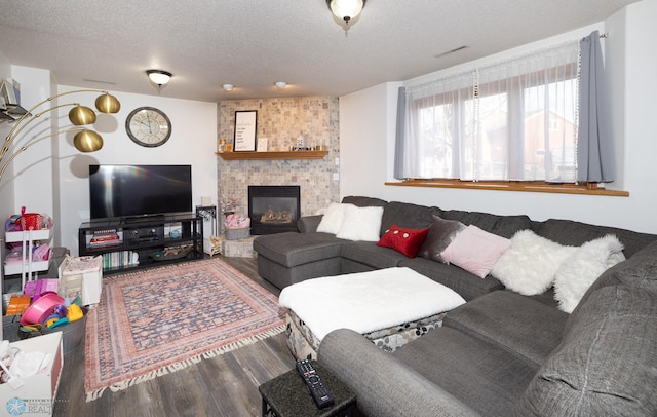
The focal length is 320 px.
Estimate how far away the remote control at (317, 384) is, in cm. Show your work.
Opposite edges: (301, 360), (327, 407)
Real size across the line of sight ≈ 17.7 cm
Size in pixels = √((327 − 301)² + (407 − 360)²) = 54 px
Depth = focal length × real size / size in pixels = 320 × 17.7 / 54 = 104.9 cm
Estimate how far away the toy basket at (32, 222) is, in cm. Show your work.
Opposite edges: (20, 221), (43, 221)
Real size across the line of sight ≈ 20.3 cm
Size in pixels = 43 − 20 = 23 px
Depth = focal length × real size / size in pixels = 320 × 20.3 / 23 = 282.4 cm
